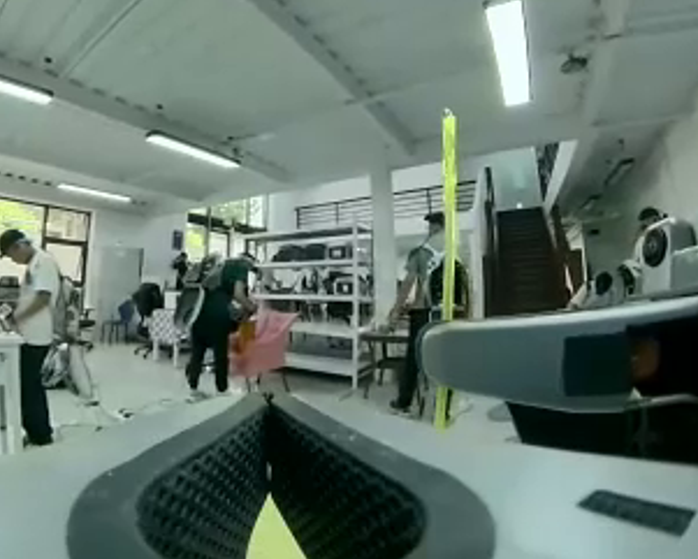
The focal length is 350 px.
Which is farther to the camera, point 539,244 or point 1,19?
point 539,244

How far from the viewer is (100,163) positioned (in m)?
4.074

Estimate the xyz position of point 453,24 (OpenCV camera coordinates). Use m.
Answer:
(0.868, -1.835, 2.217)

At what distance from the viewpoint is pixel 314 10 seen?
1958 mm

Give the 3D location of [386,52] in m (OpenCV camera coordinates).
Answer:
(0.377, -1.816, 2.520)

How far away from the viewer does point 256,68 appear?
255.7 centimetres

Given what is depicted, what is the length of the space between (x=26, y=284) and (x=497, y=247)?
8.507 metres

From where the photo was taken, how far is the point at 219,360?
3.475 m

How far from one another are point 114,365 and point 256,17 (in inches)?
183.87

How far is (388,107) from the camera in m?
3.481

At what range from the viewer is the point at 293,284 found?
17.106ft

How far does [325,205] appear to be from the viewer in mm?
6259

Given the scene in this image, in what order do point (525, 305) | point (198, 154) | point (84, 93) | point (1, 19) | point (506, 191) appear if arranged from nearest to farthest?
1. point (1, 19)
2. point (84, 93)
3. point (198, 154)
4. point (525, 305)
5. point (506, 191)

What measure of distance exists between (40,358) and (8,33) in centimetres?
244.9

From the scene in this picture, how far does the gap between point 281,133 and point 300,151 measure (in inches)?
26.21

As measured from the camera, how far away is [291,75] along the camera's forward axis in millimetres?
2724

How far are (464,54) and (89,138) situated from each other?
4.246 meters

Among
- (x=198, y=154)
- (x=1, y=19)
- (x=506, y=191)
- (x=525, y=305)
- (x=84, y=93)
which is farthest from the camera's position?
(x=506, y=191)

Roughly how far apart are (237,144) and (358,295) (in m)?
2.439

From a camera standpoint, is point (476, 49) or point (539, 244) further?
point (539, 244)

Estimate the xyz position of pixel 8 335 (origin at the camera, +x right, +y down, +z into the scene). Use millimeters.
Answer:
(-1920, 412, 1435)

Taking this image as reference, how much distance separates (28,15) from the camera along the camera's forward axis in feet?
4.305

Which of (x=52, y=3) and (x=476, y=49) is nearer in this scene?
(x=52, y=3)
